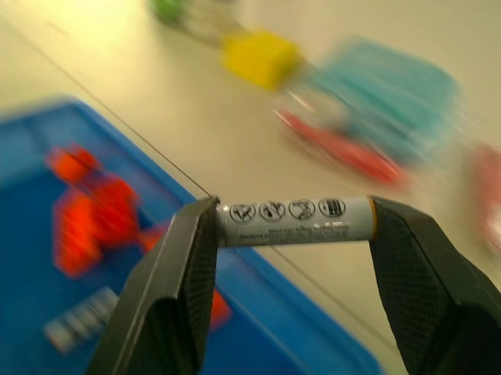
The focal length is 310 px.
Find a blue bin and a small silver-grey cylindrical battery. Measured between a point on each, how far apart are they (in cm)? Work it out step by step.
Blue bin: pixel (277, 332), depth ≈ 21.2 cm
Small silver-grey cylindrical battery: pixel (329, 219), depth ≈ 9.0 cm
Difference in the image plane ≈ 9.1 cm
Depth difference = 21.2 - 9.0 = 12.2 cm
Distance = √(difference in the image plane² + depth difference²) = √(9.1² + 12.2²) = 15.2 cm
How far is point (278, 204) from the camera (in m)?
0.092
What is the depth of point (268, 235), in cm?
9.2
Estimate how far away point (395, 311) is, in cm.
7.5
